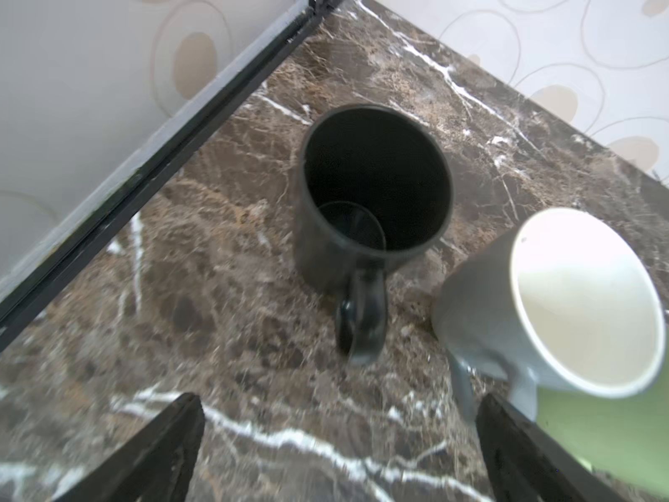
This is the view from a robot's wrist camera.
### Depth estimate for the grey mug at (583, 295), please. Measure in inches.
Approximately 6.0 in.

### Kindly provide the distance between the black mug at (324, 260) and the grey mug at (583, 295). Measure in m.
Estimated: 0.144 m.

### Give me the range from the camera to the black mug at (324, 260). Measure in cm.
Somewhere near 15.1 cm.

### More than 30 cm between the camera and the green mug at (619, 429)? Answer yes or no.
no

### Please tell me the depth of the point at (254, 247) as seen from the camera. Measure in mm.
The depth is 215 mm.

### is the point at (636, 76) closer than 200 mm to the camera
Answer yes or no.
no

